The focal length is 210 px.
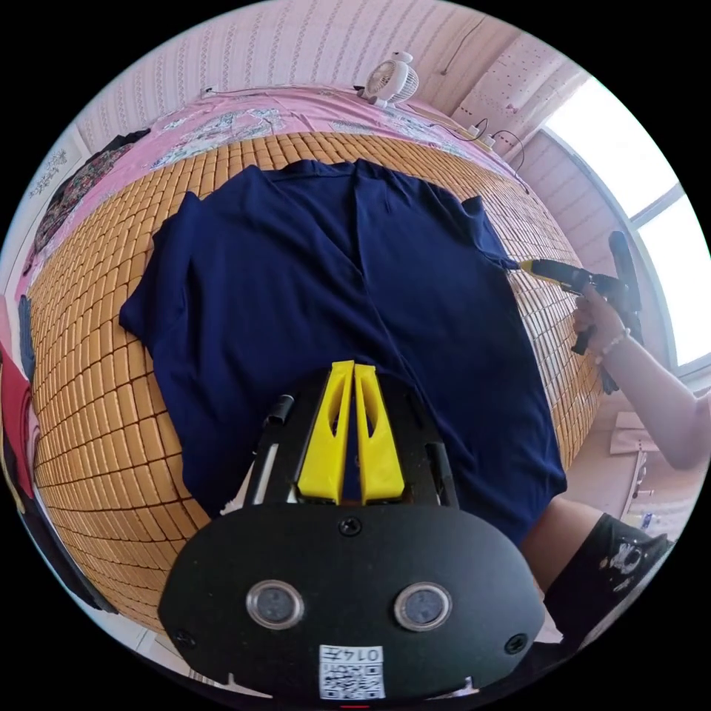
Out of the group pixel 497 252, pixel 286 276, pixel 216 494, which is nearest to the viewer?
pixel 216 494

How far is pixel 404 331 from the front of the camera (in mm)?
273

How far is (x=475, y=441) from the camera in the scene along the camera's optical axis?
265 mm

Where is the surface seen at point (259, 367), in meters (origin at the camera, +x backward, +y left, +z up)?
(-0.217, 0.109, -0.005)

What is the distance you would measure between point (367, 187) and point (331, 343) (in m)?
0.321

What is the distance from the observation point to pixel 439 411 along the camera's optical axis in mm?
259

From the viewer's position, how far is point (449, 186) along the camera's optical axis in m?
0.412

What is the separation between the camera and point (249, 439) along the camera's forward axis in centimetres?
19.9

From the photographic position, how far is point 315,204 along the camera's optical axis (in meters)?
0.282

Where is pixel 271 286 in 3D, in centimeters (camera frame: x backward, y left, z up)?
(-24.1, 10.9, 9.7)

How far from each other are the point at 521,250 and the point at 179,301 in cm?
76.6

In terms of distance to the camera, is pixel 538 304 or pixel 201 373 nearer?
pixel 201 373

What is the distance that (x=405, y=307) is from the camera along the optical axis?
11.08 inches

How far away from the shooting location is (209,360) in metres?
0.203

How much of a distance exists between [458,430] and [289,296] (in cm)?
28.5

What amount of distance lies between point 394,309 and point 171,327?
0.293m

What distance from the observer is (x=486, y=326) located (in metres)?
0.315

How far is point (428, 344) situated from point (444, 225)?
0.892ft

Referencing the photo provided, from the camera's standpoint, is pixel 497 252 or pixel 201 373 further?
pixel 497 252

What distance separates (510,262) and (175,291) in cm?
64.3

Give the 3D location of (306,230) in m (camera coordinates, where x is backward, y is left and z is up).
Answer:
(-0.268, 0.076, 0.196)

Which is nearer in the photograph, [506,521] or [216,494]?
[216,494]

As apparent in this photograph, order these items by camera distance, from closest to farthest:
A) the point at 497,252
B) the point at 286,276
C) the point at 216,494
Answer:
the point at 216,494
the point at 286,276
the point at 497,252
